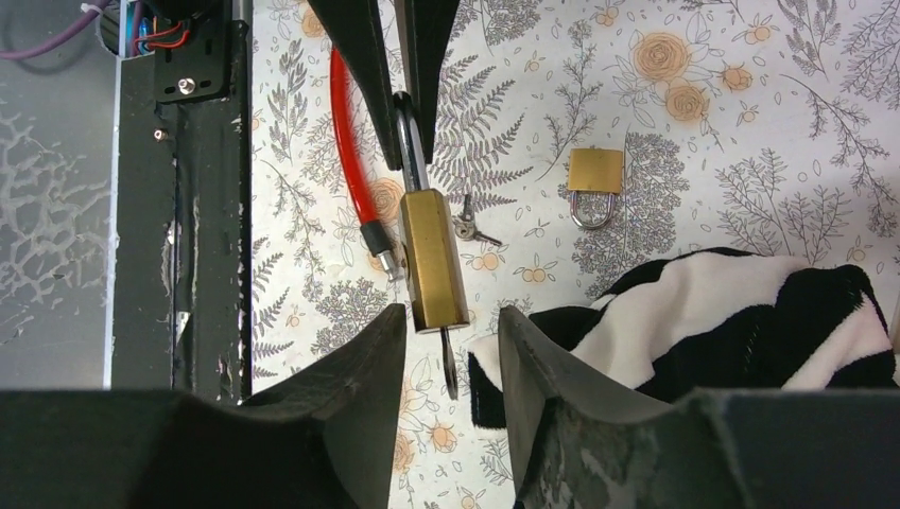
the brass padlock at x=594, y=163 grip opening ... 3.7cm.
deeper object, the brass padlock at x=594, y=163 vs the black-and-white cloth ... The brass padlock.
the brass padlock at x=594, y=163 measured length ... 5.8cm.
